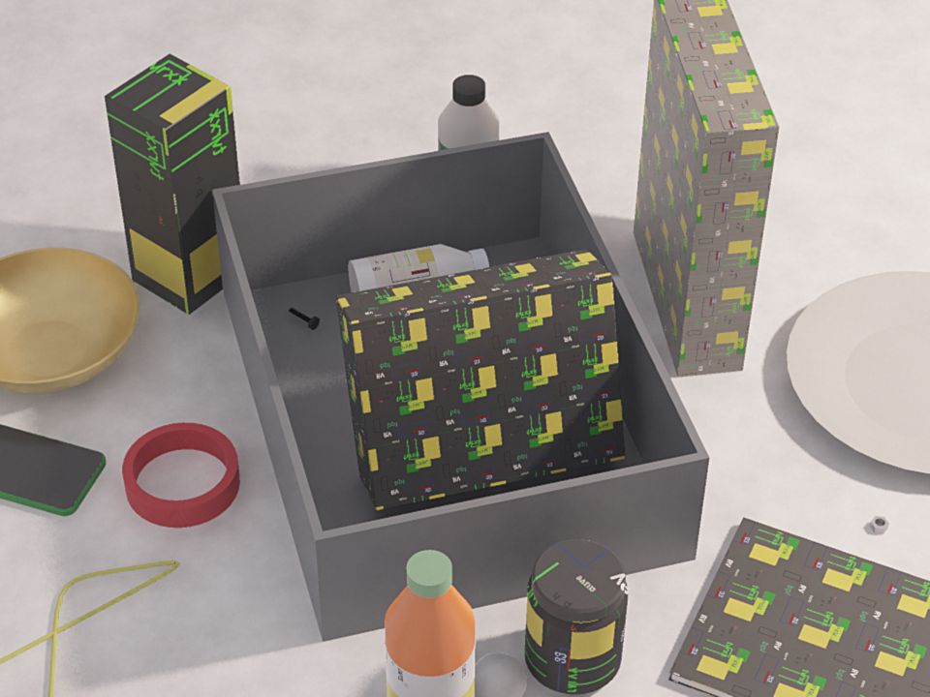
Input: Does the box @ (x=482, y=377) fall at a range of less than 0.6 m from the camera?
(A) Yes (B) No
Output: B
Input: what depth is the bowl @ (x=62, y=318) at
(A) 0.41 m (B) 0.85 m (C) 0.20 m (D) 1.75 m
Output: D
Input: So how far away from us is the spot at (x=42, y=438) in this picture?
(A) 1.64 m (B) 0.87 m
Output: A
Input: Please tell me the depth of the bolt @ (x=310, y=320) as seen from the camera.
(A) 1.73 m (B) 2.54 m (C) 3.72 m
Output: A
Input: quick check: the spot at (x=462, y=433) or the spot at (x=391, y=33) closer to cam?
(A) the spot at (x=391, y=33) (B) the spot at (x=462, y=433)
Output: B
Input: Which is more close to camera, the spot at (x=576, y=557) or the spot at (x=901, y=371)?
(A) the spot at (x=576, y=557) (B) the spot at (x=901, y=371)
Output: A
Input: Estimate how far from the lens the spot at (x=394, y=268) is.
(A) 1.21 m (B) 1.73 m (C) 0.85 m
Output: B
